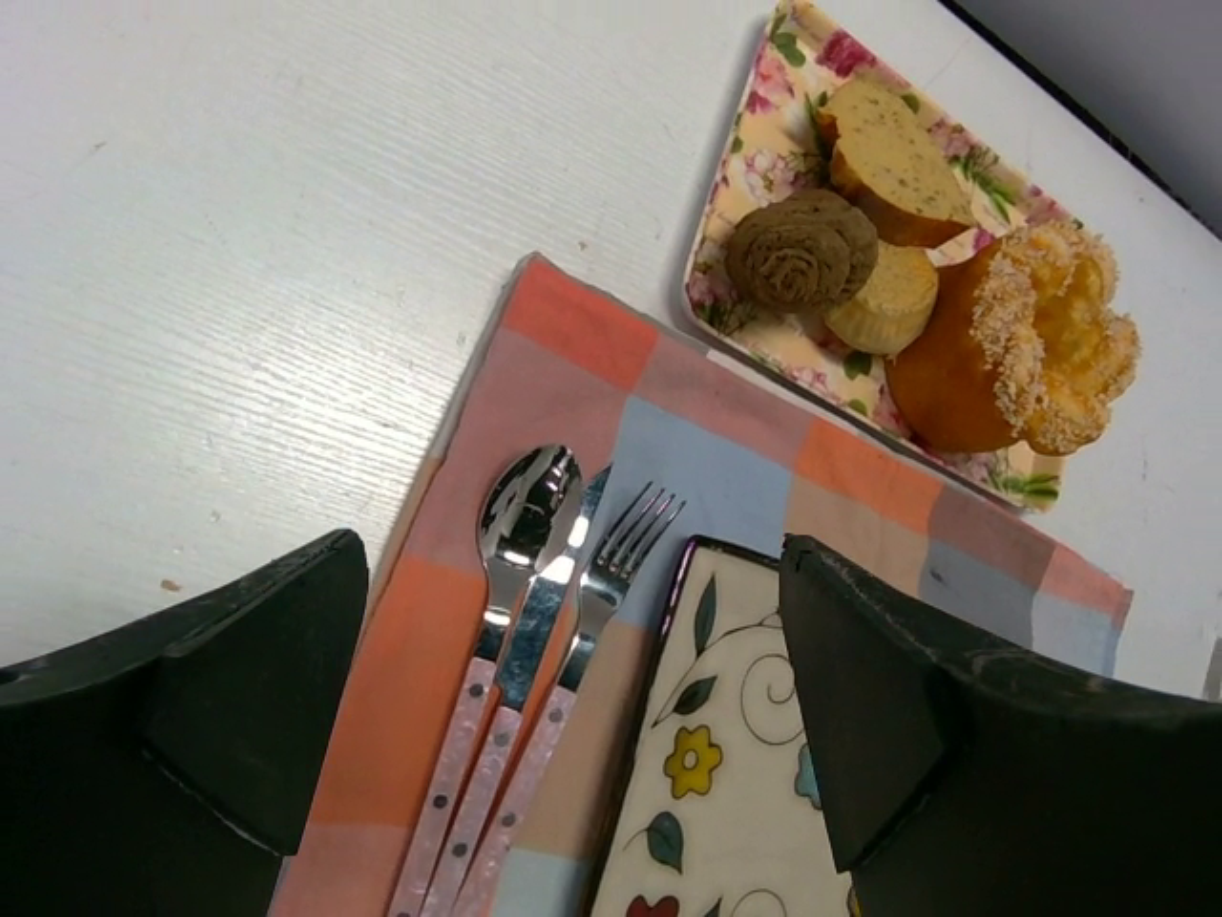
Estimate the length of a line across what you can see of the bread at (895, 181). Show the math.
True span ≈ 10.1 cm
Opposite edges: (833, 95), (941, 243)
Span in pixels = √((941 − 833)² + (243 − 95)²) = 183 px
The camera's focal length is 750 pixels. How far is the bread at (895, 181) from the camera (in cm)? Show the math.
Distance from the camera = focal length × true span ÷ span in pixels = 750 × 10.1 ÷ 183 = 41.4 cm
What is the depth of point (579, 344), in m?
0.342
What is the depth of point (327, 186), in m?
0.316
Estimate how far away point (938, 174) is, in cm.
40.6
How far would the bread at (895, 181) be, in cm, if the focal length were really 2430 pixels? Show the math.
Distance from the camera = focal length × true span ÷ span in pixels = 2430 × 10.1 ÷ 183 = 134.1 cm
